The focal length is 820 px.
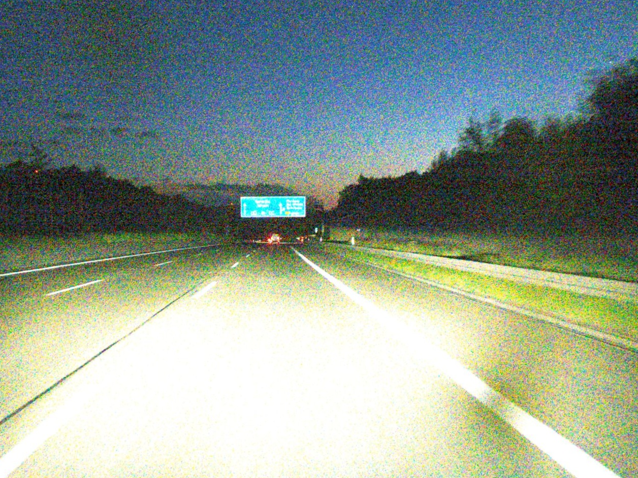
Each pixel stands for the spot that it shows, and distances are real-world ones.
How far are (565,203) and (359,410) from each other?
18418mm

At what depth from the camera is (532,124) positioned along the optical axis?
42941 millimetres

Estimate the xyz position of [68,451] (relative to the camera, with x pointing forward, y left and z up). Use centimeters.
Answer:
(563, 174, -141)

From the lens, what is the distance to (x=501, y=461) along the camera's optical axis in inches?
224

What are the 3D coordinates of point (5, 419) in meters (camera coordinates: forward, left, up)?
(6.59, 2.55, -1.40)

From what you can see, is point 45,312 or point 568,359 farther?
point 45,312

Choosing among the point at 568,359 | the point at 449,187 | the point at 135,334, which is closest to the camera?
the point at 568,359

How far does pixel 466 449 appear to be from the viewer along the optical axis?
19.8 feet

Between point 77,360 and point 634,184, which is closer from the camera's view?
point 77,360

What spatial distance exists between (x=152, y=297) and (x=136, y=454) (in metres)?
13.5

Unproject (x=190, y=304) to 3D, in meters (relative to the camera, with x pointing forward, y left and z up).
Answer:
(17.37, 2.74, -1.32)

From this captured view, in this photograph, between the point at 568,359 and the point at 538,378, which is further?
the point at 568,359

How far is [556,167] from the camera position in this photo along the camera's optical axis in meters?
24.6

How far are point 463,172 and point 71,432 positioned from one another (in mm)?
31770

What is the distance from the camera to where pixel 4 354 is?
988 centimetres

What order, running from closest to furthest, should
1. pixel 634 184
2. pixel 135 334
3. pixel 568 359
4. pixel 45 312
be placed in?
pixel 568 359, pixel 135 334, pixel 45 312, pixel 634 184

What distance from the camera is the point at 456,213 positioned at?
38000 millimetres

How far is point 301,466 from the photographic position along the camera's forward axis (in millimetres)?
5517

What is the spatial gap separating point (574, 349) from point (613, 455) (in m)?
5.64

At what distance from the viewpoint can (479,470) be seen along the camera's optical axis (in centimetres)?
548

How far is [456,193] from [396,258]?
4.15 m

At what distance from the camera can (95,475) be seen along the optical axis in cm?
526

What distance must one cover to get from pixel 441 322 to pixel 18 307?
26.5ft
